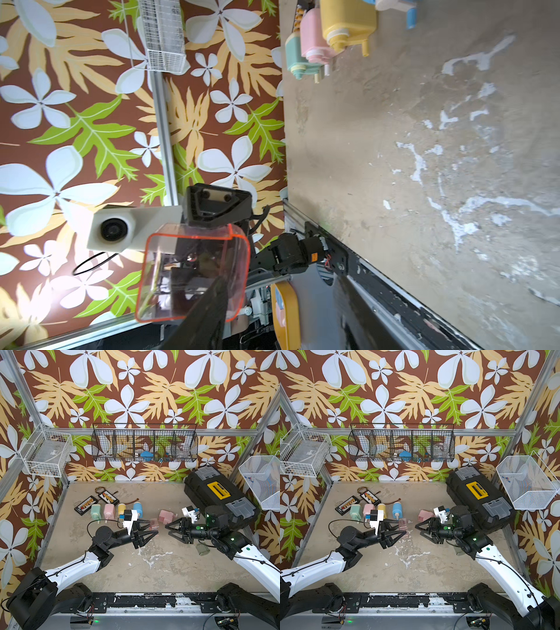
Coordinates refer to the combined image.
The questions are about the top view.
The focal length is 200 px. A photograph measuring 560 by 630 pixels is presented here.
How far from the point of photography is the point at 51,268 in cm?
57.6

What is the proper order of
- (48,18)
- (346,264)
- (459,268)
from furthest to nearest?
1. (48,18)
2. (346,264)
3. (459,268)

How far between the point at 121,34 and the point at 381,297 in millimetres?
895

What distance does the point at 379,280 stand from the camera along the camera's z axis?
37.7 cm

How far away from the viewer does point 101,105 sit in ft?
1.852

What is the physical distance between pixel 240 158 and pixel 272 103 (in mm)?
233

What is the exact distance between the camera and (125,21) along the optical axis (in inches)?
22.05

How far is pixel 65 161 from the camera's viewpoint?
553 millimetres

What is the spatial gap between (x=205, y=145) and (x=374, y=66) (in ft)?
1.801

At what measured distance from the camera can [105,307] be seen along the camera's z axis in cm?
64.2

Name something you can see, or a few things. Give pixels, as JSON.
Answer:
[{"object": "tray", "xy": [193, 272]}]

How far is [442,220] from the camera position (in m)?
0.261

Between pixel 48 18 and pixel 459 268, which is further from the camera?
pixel 48 18

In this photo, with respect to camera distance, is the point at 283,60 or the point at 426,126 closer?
the point at 426,126

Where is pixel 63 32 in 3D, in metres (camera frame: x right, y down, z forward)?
(-0.566, -0.348, 0.516)

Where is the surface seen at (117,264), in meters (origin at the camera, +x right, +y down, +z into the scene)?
(-0.524, 0.273, 0.639)

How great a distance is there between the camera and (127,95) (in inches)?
22.93

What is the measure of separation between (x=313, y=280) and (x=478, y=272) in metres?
0.482
